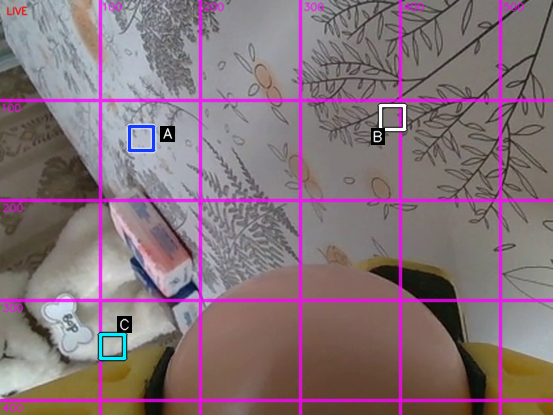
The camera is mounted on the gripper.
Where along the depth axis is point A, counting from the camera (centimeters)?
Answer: 34.2cm
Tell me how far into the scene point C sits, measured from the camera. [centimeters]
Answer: 51.8cm
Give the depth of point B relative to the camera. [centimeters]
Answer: 13.8cm
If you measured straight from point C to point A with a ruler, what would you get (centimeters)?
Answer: 26.2cm
